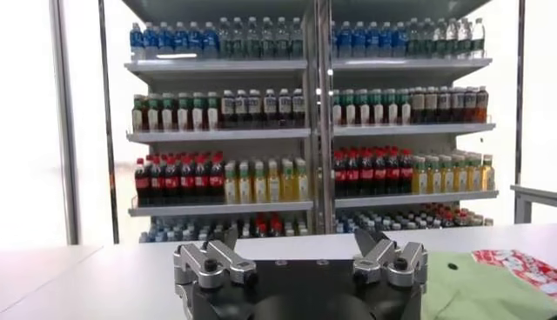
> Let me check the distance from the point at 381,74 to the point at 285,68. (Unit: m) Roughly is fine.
0.59 meters
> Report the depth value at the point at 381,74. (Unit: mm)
1604 millimeters
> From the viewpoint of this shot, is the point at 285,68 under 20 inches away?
Nope
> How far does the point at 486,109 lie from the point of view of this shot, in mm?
1489 millimeters
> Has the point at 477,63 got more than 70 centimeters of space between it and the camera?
Yep
